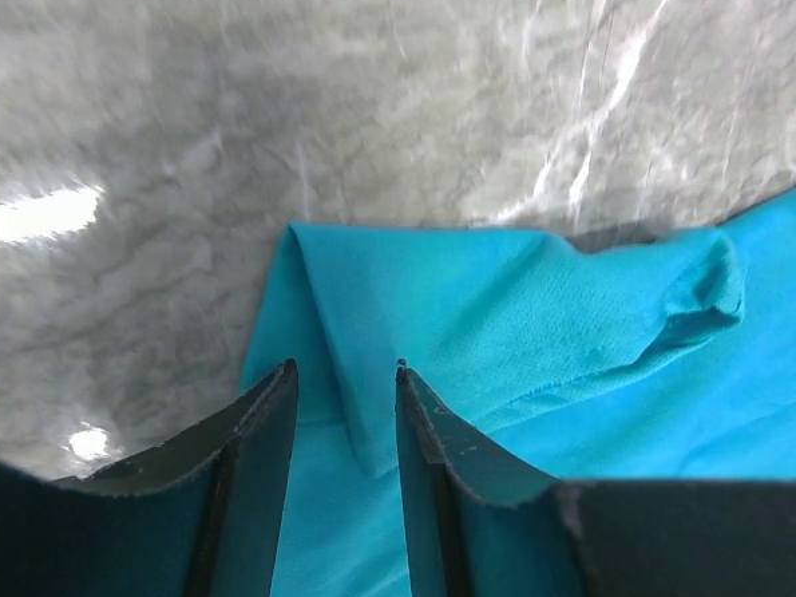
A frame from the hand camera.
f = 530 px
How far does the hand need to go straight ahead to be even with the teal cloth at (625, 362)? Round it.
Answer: 1 cm.
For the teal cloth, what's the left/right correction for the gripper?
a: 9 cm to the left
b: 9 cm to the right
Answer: b
